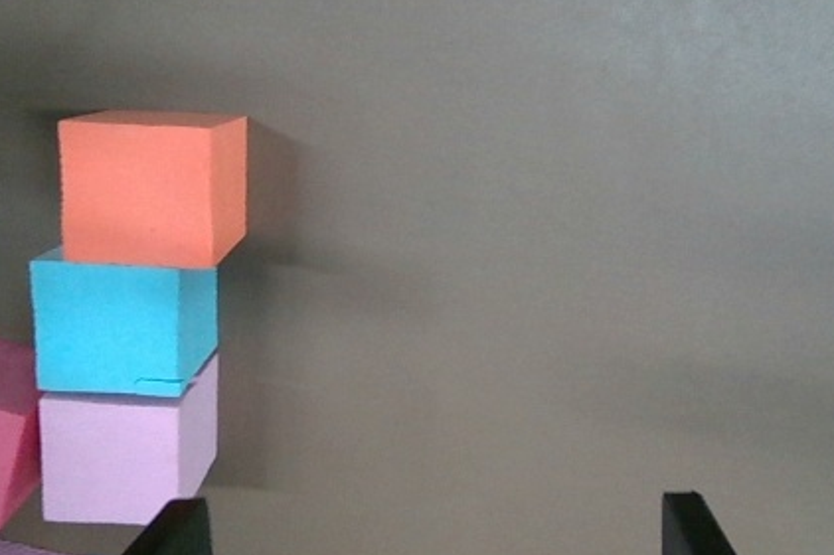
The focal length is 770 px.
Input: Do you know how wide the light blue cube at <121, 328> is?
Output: 7.9 centimeters.
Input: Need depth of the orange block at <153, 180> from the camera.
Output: 31.2 centimeters.
